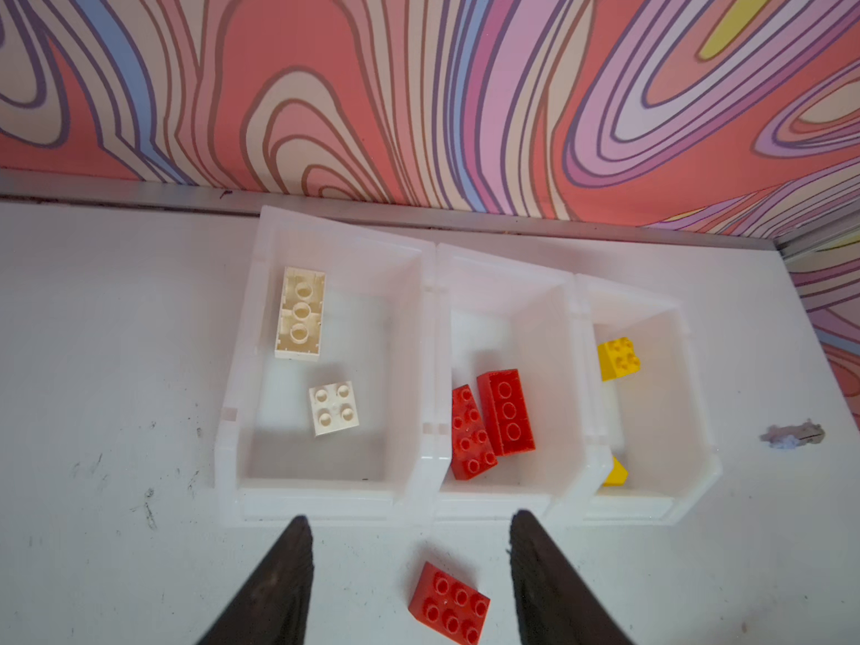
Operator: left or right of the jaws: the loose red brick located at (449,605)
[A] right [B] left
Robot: A
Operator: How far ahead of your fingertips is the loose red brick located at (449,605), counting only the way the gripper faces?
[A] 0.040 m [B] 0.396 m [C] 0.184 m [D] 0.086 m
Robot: D
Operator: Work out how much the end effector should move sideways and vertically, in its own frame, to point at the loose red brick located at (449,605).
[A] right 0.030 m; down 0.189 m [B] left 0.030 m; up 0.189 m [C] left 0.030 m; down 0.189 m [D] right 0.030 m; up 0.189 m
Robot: A
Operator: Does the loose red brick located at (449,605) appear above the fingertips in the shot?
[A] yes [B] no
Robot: B
